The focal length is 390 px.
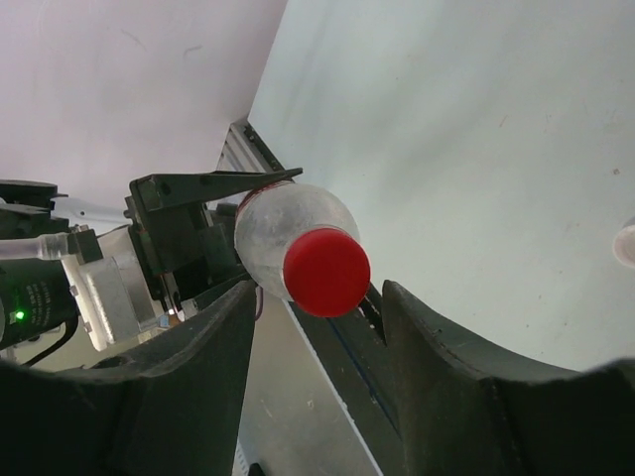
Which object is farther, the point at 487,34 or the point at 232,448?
the point at 487,34

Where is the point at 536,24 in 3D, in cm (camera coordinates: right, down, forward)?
(18.9, -19.1, 33.9)

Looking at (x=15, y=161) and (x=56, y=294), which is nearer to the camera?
(x=56, y=294)

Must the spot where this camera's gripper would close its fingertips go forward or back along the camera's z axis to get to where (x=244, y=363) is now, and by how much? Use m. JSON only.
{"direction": "back", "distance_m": 0.027}

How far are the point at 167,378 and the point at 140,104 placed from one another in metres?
0.765

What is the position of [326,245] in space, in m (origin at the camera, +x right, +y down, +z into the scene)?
(0.002, 0.002, 0.138)

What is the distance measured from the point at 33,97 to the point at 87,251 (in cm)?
60.4

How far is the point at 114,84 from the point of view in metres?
0.664

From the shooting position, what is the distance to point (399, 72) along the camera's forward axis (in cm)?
46.2

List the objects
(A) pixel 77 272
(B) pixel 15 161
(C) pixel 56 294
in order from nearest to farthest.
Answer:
1. (A) pixel 77 272
2. (C) pixel 56 294
3. (B) pixel 15 161

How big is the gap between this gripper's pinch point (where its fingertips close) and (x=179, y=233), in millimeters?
147

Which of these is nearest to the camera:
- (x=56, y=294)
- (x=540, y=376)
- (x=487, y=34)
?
(x=540, y=376)

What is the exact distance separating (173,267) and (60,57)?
22.20 inches

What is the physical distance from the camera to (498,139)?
1.200ft

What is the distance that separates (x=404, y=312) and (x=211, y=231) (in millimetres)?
210

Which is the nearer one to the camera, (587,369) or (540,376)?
(540,376)

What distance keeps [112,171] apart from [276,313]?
437 mm

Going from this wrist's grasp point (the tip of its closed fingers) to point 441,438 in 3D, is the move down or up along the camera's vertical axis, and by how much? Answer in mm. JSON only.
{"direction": "down", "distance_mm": 20}

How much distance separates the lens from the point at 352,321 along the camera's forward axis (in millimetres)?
517

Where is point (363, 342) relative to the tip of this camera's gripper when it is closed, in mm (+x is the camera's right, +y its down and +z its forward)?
(55, 115, 351)

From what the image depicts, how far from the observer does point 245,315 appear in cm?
12.3

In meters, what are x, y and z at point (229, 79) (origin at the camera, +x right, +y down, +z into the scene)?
(-0.181, -0.314, 0.755)

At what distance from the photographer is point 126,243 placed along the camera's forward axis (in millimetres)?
235

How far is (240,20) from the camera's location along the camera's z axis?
2.268ft

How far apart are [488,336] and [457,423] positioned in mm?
344

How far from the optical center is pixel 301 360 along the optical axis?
0.608m

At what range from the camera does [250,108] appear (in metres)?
0.818
